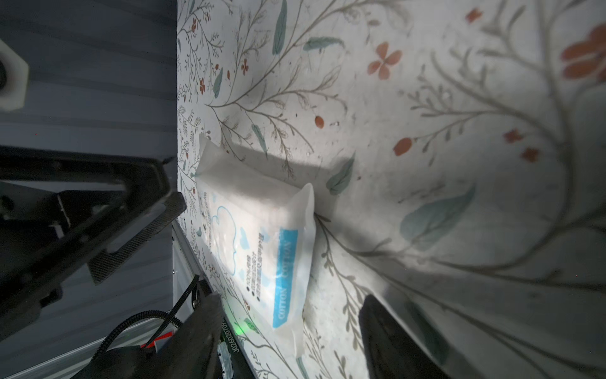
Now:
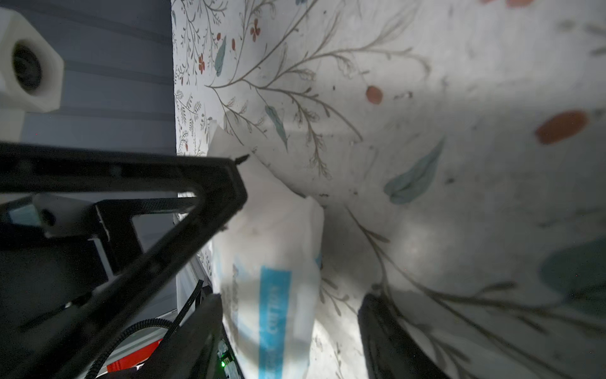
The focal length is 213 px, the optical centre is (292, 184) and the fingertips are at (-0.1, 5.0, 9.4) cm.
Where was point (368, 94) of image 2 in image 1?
[316, 121]
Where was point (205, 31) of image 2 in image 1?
[206, 60]
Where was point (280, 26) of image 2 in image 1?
[262, 67]
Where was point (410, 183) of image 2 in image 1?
[340, 180]
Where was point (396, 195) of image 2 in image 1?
[333, 189]
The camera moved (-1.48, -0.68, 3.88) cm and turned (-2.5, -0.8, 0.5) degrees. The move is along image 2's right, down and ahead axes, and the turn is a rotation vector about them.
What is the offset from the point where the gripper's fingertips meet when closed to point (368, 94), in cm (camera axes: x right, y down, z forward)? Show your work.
Match in image 1: (316, 121)
Lens distortion: small
Corrected for the turn = (316, 121) rotated by (2.5, 0.8, -0.5) degrees = (319, 110)
Disparity in x = 319 - 368 = -49 px
Pixels from centre = 319 - 292 = 27 px
Depth = (focal length * move right - pixels from centre * move ahead) / disparity = (213 * (-1.48) - 27 * 3.88) / (-49) = (-315.24 - 104.76) / (-49) = -420 / (-49) = 8.6 cm
Right of the camera: about 3.1 cm
Down from the camera: about -3.4 cm
From the fingertips = (right, down, depth) - fingertips = (3.1, -3.4, 8.6) - (-0.1, 5.0, 9.4) = (3.2, -8.4, -0.8) cm
Between the fingers? no
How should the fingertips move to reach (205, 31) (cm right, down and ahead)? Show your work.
Match in image 1: (206, 60)
Lens distortion: small
Corrected for the turn = (206, 60) rotated by (2.5, 0.8, -0.5) degrees = (206, 49)
Disparity in y = 49 - 31 = 18 px
Pixels from centre = 49 - 184 = -135 px
Depth = (focal length * move down - pixels from centre * move ahead) / disparity = (213 * (-0.68) - (-135) * 3.88) / 18 = (-144.84 - (-523.8)) / 18 = 378.96 / 18 = 21.1 cm
Right of the camera: about -8.6 cm
Down from the camera: about -14.3 cm
From the fingertips = (right, down, depth) - fingertips = (-8.6, -14.3, 21.1) - (-0.1, 5.0, 9.4) = (-8.5, -19.3, 11.7) cm
Between the fingers? no
